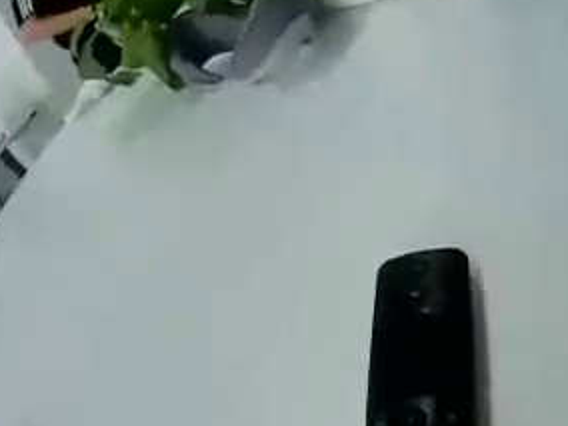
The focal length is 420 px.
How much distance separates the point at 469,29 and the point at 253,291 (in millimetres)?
240

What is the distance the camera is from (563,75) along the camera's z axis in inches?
8.18

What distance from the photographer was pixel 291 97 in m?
0.30

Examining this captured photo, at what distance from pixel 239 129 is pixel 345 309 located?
0.582 ft

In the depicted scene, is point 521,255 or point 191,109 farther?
point 191,109

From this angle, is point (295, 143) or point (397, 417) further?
point (295, 143)

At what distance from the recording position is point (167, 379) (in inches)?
7.88

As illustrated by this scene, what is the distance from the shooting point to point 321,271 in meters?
0.19

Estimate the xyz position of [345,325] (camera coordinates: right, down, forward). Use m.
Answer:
(0.025, 0.046, 0.170)

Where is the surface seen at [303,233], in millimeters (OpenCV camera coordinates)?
(10, 10, 213)

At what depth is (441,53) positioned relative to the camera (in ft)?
0.87

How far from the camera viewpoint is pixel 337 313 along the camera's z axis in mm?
175

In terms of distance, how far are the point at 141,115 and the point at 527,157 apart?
1.238ft

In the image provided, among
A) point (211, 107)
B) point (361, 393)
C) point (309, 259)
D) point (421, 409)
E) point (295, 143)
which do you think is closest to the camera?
point (421, 409)

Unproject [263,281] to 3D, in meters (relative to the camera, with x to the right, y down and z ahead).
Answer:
(-0.011, 0.032, 0.206)

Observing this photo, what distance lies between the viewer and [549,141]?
0.18 metres

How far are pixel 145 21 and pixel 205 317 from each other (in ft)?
1.13

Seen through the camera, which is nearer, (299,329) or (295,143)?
(299,329)

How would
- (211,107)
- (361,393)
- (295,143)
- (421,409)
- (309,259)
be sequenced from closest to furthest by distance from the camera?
1. (421,409)
2. (361,393)
3. (309,259)
4. (295,143)
5. (211,107)

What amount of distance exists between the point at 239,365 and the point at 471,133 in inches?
6.44

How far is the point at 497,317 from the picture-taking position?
0.461 feet

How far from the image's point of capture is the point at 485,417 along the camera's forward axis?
12.0cm

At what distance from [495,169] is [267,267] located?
4.76 inches
